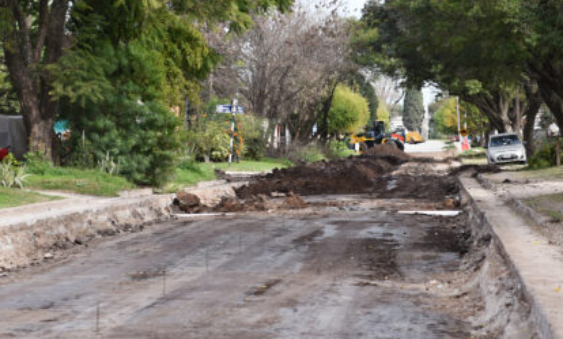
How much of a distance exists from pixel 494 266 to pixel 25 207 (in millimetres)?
11463

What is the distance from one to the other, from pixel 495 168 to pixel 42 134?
869 inches

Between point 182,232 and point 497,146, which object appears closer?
point 182,232

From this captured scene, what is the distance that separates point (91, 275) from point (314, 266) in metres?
2.66

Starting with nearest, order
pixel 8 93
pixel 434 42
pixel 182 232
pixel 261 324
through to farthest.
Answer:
pixel 261 324, pixel 182 232, pixel 434 42, pixel 8 93

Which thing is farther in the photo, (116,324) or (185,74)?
(185,74)

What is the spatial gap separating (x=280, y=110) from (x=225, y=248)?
39359 millimetres

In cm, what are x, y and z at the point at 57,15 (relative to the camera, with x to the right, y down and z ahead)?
(-585, -403, 2664)

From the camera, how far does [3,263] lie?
14.0 m

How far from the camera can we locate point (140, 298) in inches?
382

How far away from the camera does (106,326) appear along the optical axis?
26.9 ft

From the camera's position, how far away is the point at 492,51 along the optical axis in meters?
36.1

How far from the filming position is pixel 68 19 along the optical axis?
28631 millimetres

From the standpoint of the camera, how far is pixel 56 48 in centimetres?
2711

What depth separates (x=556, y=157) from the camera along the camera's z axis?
40.5 metres

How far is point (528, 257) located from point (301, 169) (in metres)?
31.2

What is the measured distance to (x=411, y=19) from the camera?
4464cm

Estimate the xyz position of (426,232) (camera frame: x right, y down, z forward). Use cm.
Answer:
(250, 108, 1723)

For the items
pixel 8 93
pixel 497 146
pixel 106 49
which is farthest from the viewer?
pixel 8 93

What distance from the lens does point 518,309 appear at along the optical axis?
7.93 metres

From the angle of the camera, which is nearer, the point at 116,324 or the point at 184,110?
the point at 116,324

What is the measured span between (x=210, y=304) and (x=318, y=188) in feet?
77.3

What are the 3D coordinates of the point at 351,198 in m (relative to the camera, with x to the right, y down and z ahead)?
(2.02, 0.83, 28.90)
